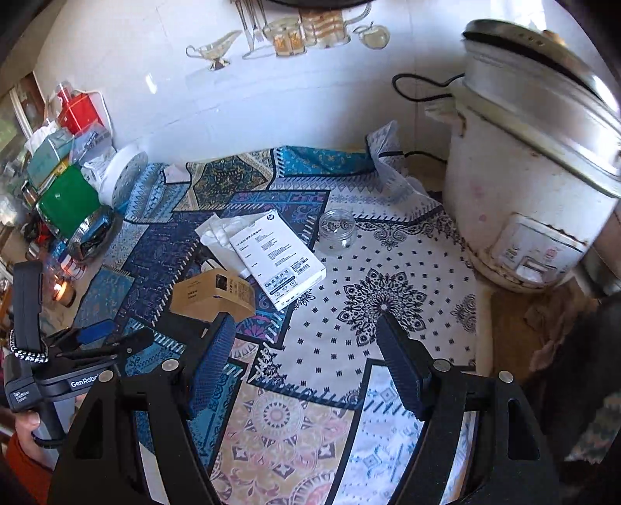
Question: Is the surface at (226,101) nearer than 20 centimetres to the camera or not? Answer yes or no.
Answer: no

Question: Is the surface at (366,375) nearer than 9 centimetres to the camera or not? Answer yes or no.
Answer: no

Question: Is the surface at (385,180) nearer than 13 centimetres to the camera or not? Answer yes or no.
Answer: no

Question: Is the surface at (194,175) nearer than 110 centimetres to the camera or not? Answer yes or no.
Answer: yes

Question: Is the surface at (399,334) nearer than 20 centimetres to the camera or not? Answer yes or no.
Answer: yes

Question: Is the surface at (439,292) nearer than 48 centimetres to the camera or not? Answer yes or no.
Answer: yes

